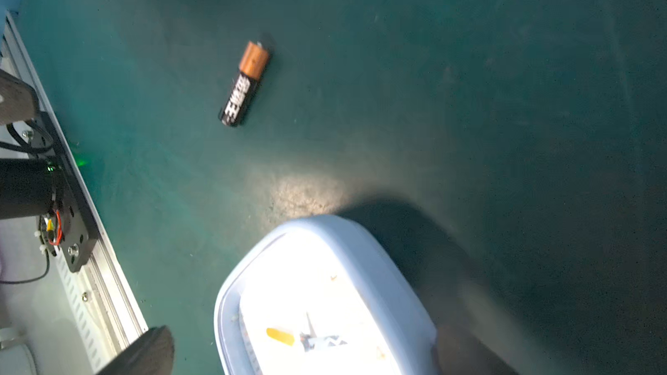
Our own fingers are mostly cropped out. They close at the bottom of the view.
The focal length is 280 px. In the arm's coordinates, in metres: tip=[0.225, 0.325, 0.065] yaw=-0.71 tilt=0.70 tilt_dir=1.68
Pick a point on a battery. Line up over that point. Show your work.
Battery: at (256, 56)
Spot straight below the gripper: (346, 312)
Gap right in the picture ≈ -0.062 m
Gap up in the picture ≈ 0.121 m
Picture right, in the arm's axes = (cos(yaw), sin(yaw)) = (cos(-0.71), sin(-0.71)) = (0.758, -0.652)
Picture up, in the arm's axes = (-sin(yaw), cos(yaw)) = (0.652, 0.758)
Move = gap right · picture right + gap up · picture up = -0.062 · (0.758, -0.652) + 0.121 · (0.652, 0.758) = (0.032, 0.132) m
Target = tip + move = (0.225, 0.325) + (0.032, 0.132) = (0.257, 0.457) m
Length of the move = √(0.032² + 0.132²) = 0.136 m
Lined up already (within 0.02 m)? 0.136 ≥ 0.02, so no
